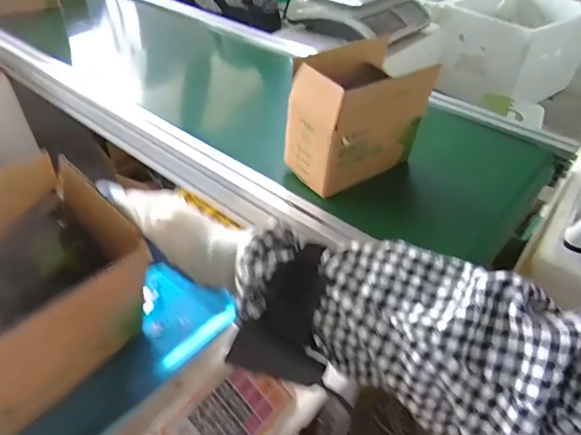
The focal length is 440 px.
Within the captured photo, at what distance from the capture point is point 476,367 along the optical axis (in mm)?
251

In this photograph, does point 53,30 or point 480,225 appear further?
point 53,30

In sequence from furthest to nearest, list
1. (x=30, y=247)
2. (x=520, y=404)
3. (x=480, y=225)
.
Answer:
1. (x=480, y=225)
2. (x=30, y=247)
3. (x=520, y=404)

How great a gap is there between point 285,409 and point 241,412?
0.05 metres

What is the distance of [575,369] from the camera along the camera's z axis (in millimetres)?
237

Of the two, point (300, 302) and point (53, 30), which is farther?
point (53, 30)

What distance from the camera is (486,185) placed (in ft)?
3.20

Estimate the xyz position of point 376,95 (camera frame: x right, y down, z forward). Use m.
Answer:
(0.113, -0.161, 0.575)

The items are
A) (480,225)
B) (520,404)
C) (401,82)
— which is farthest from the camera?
(480,225)

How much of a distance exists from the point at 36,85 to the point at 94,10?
30.81 inches

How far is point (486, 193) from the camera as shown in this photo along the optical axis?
992 mm

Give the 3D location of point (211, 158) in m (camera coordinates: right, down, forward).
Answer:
(-0.126, -0.095, 0.698)

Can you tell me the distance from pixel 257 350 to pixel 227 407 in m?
0.16

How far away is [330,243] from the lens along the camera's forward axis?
23.15 inches

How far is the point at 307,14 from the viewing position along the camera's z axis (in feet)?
4.77

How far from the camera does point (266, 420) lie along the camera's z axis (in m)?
0.45

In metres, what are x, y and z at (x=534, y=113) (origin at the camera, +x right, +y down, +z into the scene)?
(0.819, -0.349, 1.474)

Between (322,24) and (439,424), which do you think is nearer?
(439,424)

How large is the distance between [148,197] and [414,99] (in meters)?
0.42

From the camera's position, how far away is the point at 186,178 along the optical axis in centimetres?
75.0

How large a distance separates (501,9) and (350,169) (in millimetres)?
1800

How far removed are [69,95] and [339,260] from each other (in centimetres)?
81.4

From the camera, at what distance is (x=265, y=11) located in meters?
1.60
